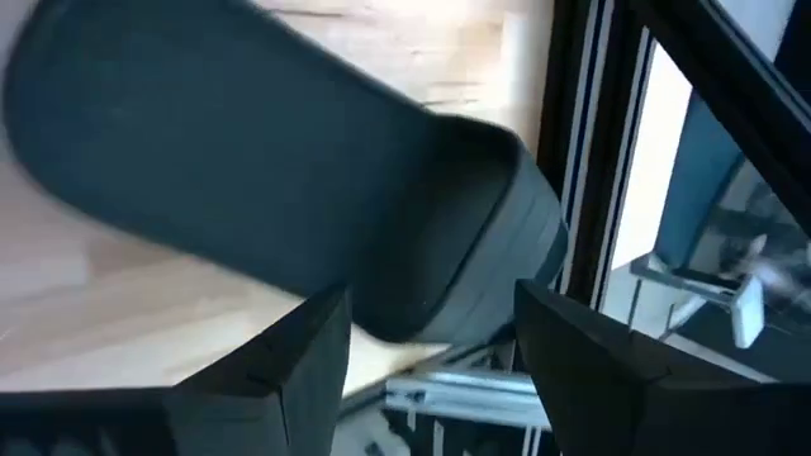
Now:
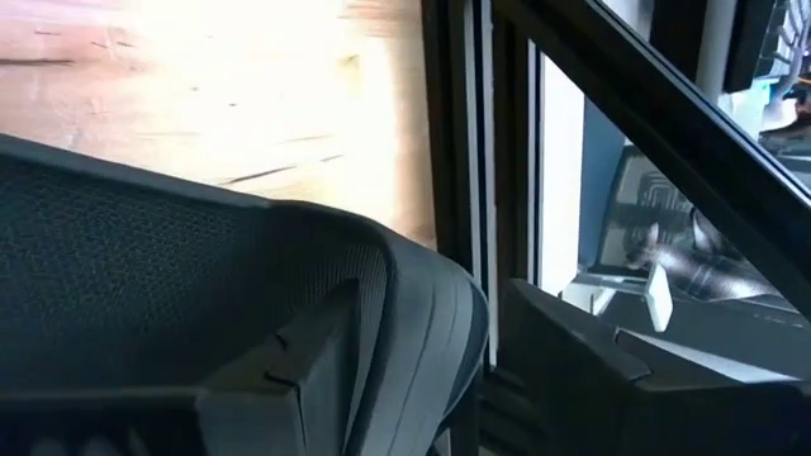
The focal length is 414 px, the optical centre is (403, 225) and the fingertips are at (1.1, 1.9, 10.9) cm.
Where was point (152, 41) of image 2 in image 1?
[382, 6]
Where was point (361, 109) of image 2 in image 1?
[497, 66]
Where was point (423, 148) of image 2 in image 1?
[537, 103]
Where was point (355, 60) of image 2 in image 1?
[500, 26]
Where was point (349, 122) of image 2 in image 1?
[487, 74]
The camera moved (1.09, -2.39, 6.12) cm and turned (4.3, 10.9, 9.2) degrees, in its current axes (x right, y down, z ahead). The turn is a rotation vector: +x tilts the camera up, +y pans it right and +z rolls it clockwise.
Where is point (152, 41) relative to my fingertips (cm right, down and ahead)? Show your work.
Same point in image 1: (382, 6)
Lens distortion: small
Corrected for the turn = (382, 6) rotated by (-4.3, -10.9, -9.2) degrees = (271, 50)
Parallax in x = 271 − 152 = 119 px
Pixels from centre = 271 − 403 = -132 px
Depth = (focal length × move right − pixels from centre × move ahead) / parallax = (414 × 1.09 − (-132) × 6.12) / 119 = (451.26 − (-807.84)) / 119 = 1259.1 / 119 = 10.6 cm
Right of the camera = (x − centre x) × depth / focal length = (152 − 403) × 10.6 / 414 = -6.4 cm
Down from the camera = (y − centre y) × depth / focal length = (41 − 225) × 10.6 / 414 = -4.7 cm
From the fingertips = (right, down, depth) − fingertips = (-6.4, -4.7, 10.6) − (1.1, 1.9, 10.9) = (-7.5, -6.6, -0.3) cm
Would closing now pinch that exact spot? no
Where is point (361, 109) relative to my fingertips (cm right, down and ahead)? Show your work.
Same point in image 1: (497, 66)
Lens distortion: small
Corrected for the turn = (497, 66) rotated by (-4.3, -10.9, -9.2) degrees = (393, 97)
Parallax in x = 393 − 361 = 32 px
Pixels from centre = 393 − 403 = -10 px
Depth = (focal length × move right − pixels from centre × move ahead) / parallax = (414 × 1.09 − (-10) × 6.12) / 32 = (451.26 − (-61.2)) / 32 = 512.46 / 32 = 16.0 cm
Right of the camera = (x − centre x) × depth / focal length = (361 − 403) × 16.0 / 414 = -1.6 cm
Down from the camera = (y − centre y) × depth / focal length = (109 − 225) × 16.0 / 414 = -4.5 cm
From the fingertips = (right, down, depth) − fingertips = (-1.6, -4.5, 16.0) − (1.1, 1.9, 10.9) = (-2.7, -6.4, 5.1) cm
Would closing now pinch that exact spot? no
